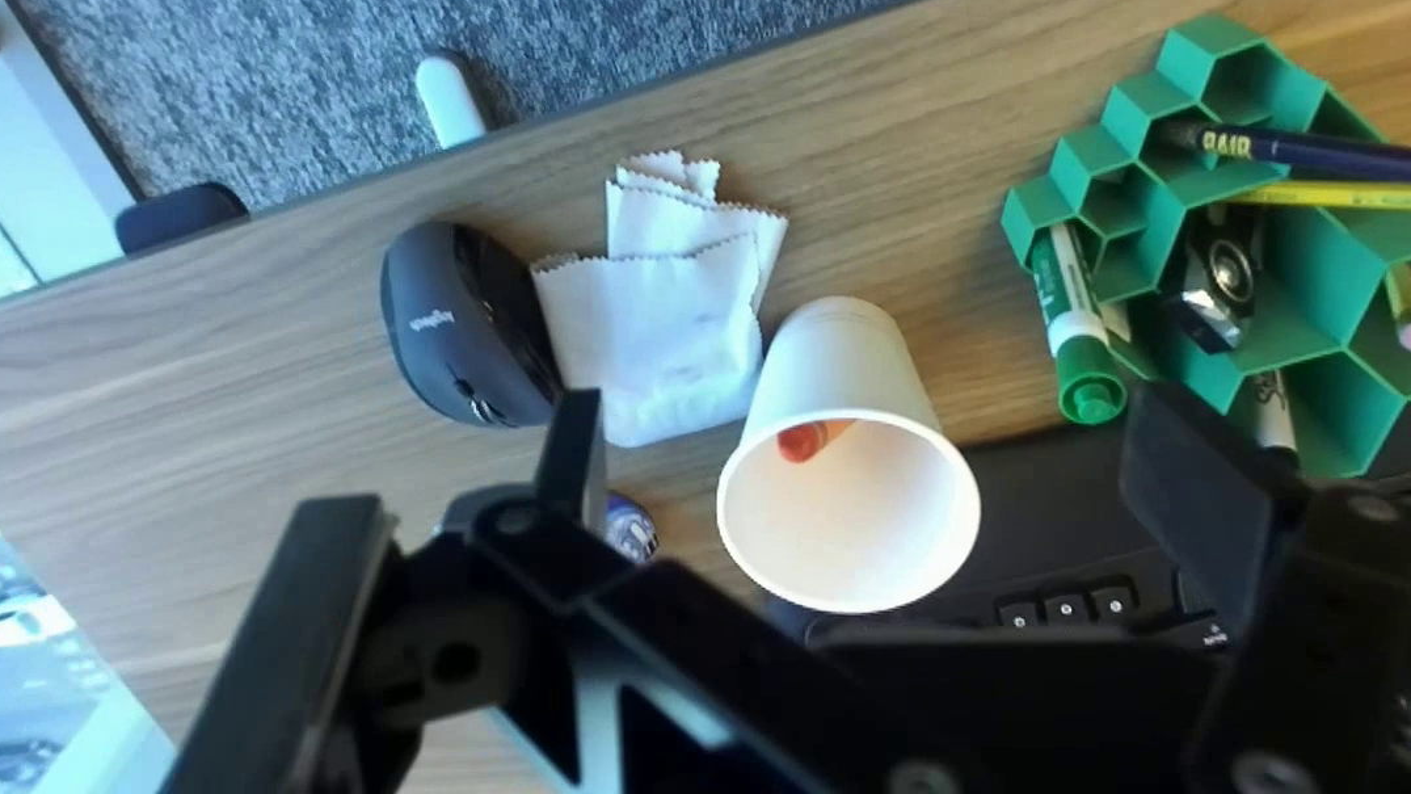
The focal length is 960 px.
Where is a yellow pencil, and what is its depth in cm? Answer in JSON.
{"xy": [1365, 194], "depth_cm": 27.7}
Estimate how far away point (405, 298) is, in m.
0.400
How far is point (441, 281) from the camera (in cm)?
39.3
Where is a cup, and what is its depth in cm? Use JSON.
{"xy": [834, 362], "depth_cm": 34.7}
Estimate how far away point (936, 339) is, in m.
0.410
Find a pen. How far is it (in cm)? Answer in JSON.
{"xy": [1051, 289], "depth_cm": 32.5}
